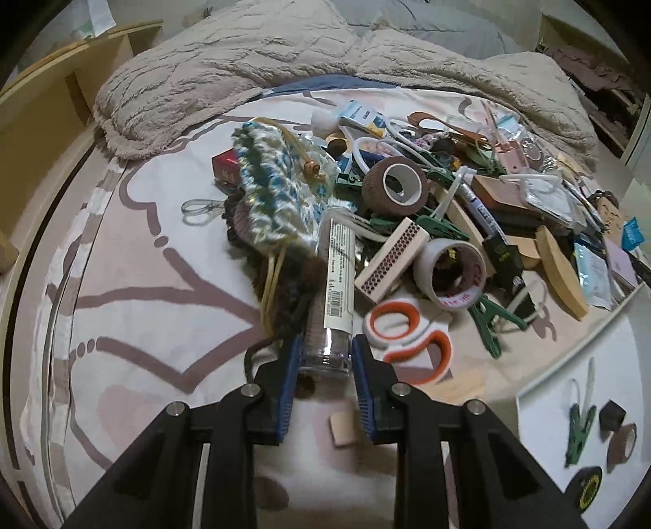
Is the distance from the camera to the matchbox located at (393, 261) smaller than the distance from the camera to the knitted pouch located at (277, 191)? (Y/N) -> N
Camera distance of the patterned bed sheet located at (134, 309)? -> Approximately 14.1 cm.
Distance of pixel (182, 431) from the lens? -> Somewhere near 5.7 cm.
